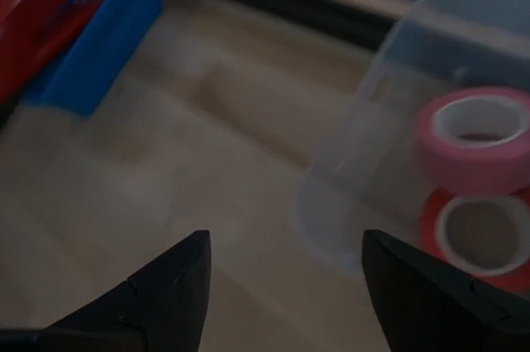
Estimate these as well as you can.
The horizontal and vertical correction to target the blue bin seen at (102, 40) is 14.1 centimeters left and 5.4 centimeters up.
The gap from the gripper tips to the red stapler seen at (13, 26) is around 29.7 centimeters.
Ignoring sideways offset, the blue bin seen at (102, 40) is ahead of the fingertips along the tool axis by 24.5 centimeters.
